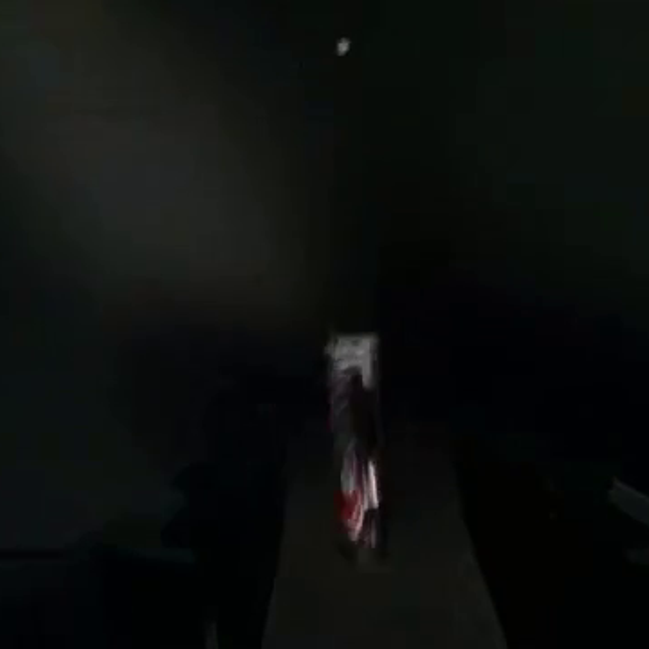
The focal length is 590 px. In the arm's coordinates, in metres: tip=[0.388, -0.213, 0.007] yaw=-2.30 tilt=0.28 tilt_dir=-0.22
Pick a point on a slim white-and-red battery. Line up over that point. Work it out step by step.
Slim white-and-red battery: pixel (352, 442)
Spot straight below the gripper: (368, 419)
Gap right in the picture ~ -0.004 m
Gap up in the picture ~ -0.005 m
Picture right, in the arm's axes = (cos(yaw), sin(yaw)) = (cos(-2.30), sin(-2.30)) = (-0.666, -0.746)
Picture up, in the arm's axes = (-sin(yaw), cos(yaw)) = (0.746, -0.666)
Move = gap right * picture right + gap up * picture up = -0.004 * (-0.666, -0.746) + (-0.005) * (0.746, -0.666) = (-0.001, 0.006) m
Target = tip + move = (0.388, -0.213) + (-0.001, 0.006) = (0.387, -0.207) m
Length of the move = sqrt((-0.001)**2 + 0.006**2) = 0.006 m
Lined up before moving (within 0.02 m)? 0.006 < 0.02, so yes
